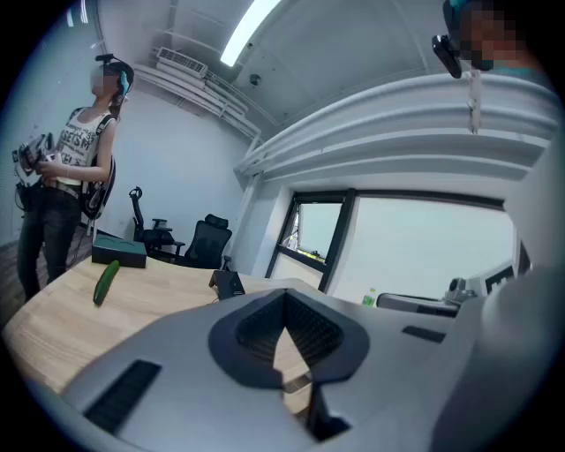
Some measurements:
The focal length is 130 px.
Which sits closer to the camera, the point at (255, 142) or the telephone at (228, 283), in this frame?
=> The telephone at (228, 283).
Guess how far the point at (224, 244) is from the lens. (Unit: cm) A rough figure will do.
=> 168 centimeters.
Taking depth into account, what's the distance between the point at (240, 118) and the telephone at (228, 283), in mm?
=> 2474 millimeters.
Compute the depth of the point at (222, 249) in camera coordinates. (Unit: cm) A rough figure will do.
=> 165 centimeters.
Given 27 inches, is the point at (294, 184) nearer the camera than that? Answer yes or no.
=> No.
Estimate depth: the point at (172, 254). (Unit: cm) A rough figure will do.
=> 188 centimeters.
